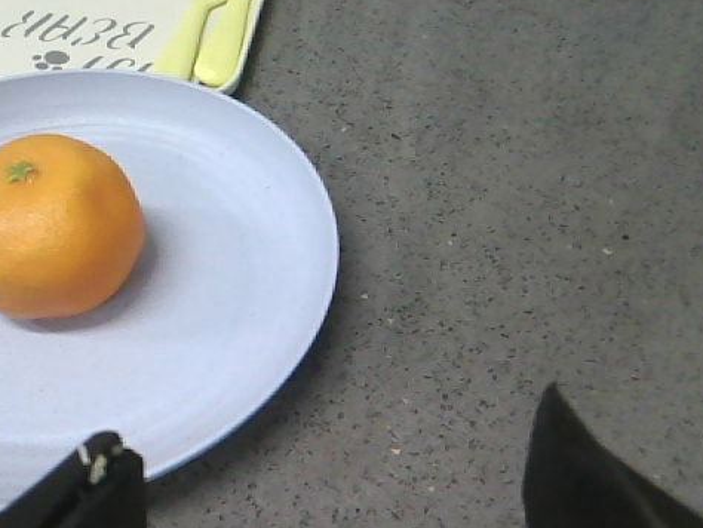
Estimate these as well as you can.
How far back from the lens is pixel column 539, row 353 in centimetres? Number only. 30.8
How far back from the lens is pixel column 642, row 235 in centimetres? Number only. 35.9
How far back from the lens is pixel column 524, row 254 in centimetres? Number only. 34.4
How far back from the lens is pixel column 678, row 307 in centimetres? Number only. 33.1
How far back from the lens is pixel column 442, row 132 in centimetres? Number only. 39.7
